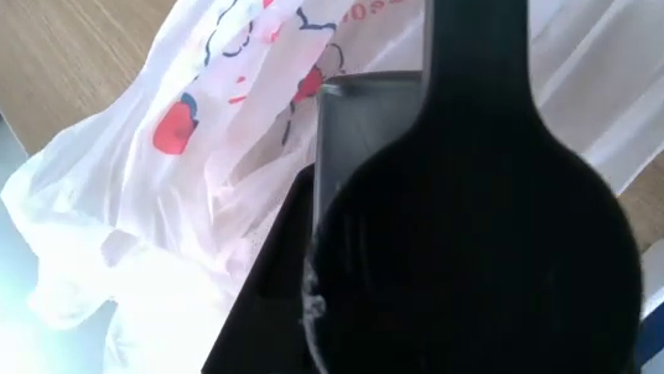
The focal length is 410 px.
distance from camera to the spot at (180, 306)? 17.3 cm
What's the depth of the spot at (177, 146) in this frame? 18.6 cm
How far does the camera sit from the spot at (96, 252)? 16.1 cm
